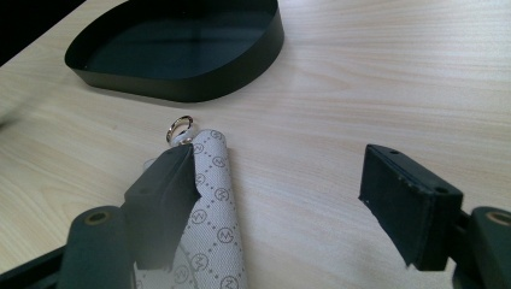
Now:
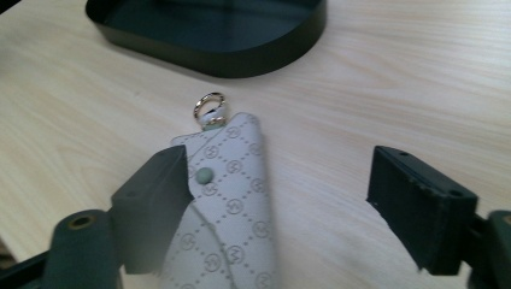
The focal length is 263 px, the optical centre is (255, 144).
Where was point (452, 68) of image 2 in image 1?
[398, 63]
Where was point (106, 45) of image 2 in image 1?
[86, 88]
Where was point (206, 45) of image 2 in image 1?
[176, 75]
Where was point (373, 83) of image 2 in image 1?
[328, 87]
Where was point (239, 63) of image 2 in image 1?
[203, 86]
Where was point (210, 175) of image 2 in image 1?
hidden
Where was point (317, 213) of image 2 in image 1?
[284, 215]
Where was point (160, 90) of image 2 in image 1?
[136, 122]
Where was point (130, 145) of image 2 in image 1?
[109, 176]
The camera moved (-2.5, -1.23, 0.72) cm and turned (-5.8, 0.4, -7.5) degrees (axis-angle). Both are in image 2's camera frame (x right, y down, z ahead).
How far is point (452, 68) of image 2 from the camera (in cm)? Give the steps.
Match in image 1: (398, 63)
Lens distortion: small
Without the rotation = (398, 63) rotated by (5.8, -0.4, 7.5) degrees = (412, 53)
Shift in x = 412 − 452 = -40 px
Pixels from centre = 412 − 255 = 157 px
Depth = (focal length × move right − pixels from centre × move ahead) ÷ shift = (263 × (-2.5) − 157 × 0.72) ÷ (-40) = (-657.5 − 113.04) ÷ (-40) = -770.54 ÷ (-40) = 19.3 cm
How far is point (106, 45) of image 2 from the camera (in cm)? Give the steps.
Match in image 1: (86, 88)
Lens distortion: small
Without the rotation = (86, 88) rotated by (5.8, -0.4, 7.5) degrees = (89, 36)
Shift in x = 89 − 106 = -17 px
Pixels from centre = 89 − 255 = -166 px
Depth = (focal length × move right − pixels from centre × move ahead) ÷ shift = (263 × (-2.5) − (-166) × 0.72) ÷ (-17) = (-657.5 − (-119.52)) ÷ (-17) = -537.98 ÷ (-17) = 31.6 cm
